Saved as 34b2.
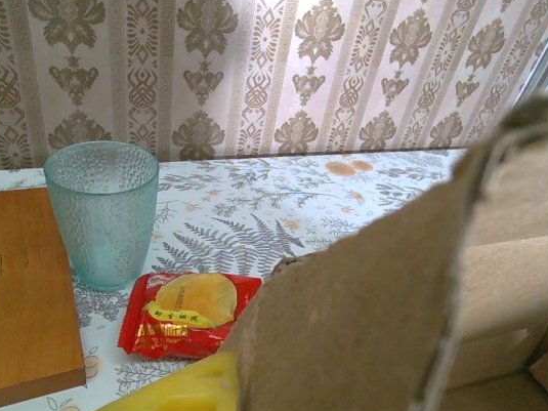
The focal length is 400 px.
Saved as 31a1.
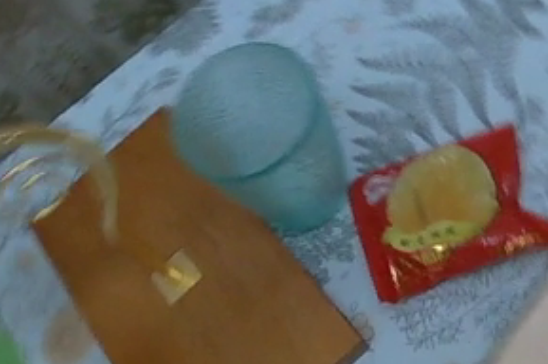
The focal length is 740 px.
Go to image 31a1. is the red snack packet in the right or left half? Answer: right
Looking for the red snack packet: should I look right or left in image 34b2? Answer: left
